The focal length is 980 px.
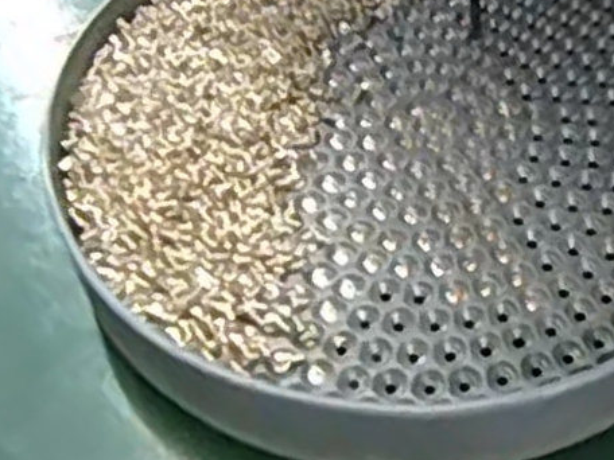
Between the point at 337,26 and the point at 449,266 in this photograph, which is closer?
the point at 449,266

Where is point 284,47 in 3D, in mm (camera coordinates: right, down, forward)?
(-3, -32, 175)

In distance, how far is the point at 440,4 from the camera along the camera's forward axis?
0.183 meters

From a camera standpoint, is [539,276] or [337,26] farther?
[337,26]

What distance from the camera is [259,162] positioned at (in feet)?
0.525

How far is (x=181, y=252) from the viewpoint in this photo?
149 mm

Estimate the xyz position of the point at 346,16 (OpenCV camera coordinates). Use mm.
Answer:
(8, -40, 181)

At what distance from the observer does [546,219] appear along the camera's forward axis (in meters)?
0.151

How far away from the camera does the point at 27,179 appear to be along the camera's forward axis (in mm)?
178

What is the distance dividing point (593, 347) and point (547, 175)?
0.033m

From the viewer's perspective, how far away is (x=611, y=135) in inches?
6.31

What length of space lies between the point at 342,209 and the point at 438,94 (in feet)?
0.096

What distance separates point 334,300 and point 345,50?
0.053m

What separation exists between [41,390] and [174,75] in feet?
0.172

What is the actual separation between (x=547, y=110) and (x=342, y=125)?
0.035 m

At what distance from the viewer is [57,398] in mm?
153

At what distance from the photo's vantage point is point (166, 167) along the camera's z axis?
0.157 meters

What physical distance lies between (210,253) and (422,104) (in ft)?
0.148

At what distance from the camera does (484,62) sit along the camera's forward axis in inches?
6.83

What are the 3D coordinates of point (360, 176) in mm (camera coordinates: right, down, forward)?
(9, -9, 159)
